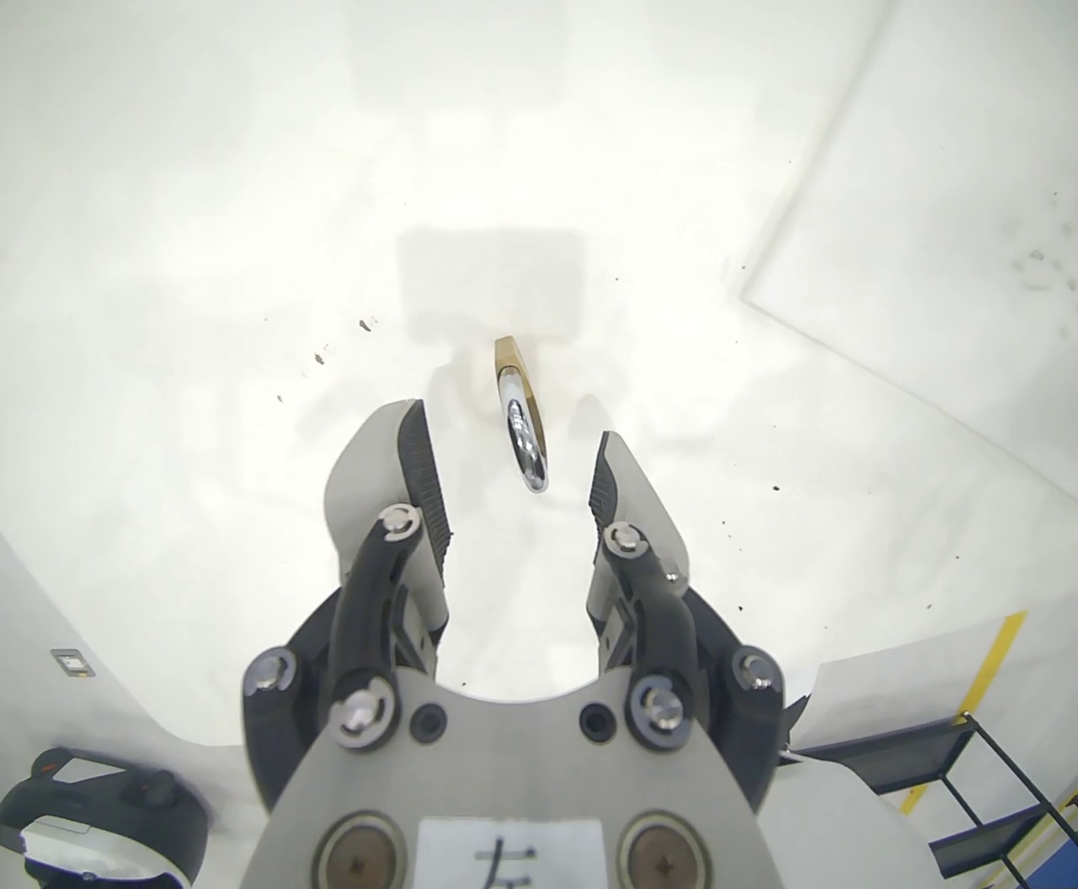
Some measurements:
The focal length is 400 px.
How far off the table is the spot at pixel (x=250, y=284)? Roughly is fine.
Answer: ~0 centimetres.
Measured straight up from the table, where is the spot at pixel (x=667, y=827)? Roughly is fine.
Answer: ~14 centimetres.
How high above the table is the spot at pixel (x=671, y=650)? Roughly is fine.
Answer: ~11 centimetres.
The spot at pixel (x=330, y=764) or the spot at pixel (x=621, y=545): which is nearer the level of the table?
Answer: The spot at pixel (x=621, y=545).
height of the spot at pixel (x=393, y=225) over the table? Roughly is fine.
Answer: ~0 centimetres.
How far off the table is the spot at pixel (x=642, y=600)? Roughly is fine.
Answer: ~10 centimetres.
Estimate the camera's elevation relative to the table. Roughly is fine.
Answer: ~16 centimetres.
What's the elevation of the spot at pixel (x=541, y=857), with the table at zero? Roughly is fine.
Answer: ~14 centimetres.
